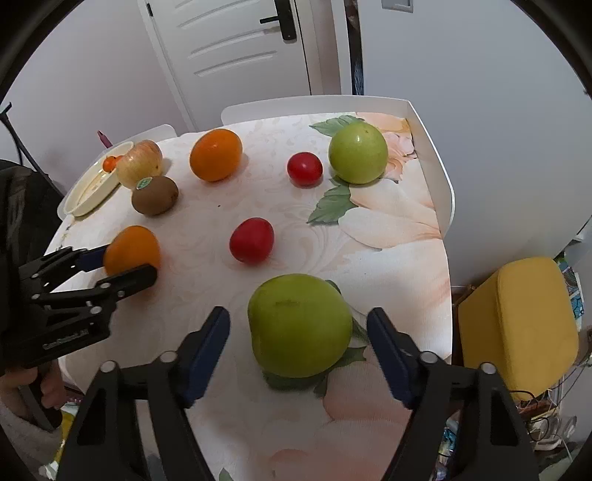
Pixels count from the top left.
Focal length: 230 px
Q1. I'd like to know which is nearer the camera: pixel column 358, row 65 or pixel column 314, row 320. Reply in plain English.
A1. Comparing pixel column 358, row 65 and pixel column 314, row 320, the smaller distance from the camera belongs to pixel column 314, row 320.

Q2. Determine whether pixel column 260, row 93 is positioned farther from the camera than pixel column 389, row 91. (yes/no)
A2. yes

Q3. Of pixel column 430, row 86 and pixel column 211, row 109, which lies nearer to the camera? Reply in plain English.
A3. In this photo, of pixel column 430, row 86 and pixel column 211, row 109, the one closer to the camera is pixel column 430, row 86.

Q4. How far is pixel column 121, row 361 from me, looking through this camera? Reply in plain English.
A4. Pixel column 121, row 361 lies at roughly 5.1 in from the camera.

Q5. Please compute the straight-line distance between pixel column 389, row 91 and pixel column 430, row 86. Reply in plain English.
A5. Pixel column 430, row 86 lies at a distance from pixel column 389, row 91 of about 2.8 in.

